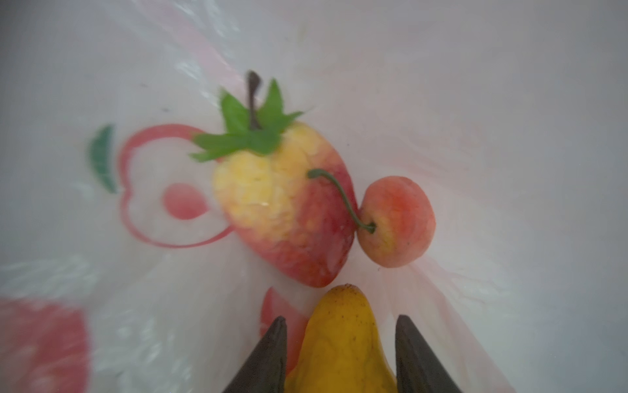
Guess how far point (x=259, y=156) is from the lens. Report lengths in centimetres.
~9.3 centimeters

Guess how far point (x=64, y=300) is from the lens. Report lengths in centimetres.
~7.3 centimeters

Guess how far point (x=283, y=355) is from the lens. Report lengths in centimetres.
~8.2 centimeters

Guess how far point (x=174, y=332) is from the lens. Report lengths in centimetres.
~9.0 centimeters

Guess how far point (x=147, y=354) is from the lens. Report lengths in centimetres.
~8.5 centimeters

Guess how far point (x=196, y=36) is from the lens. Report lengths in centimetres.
~10.0 centimeters

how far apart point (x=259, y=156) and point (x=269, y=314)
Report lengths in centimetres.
~7.5 centimeters

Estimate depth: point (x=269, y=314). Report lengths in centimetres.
~11.3 centimeters

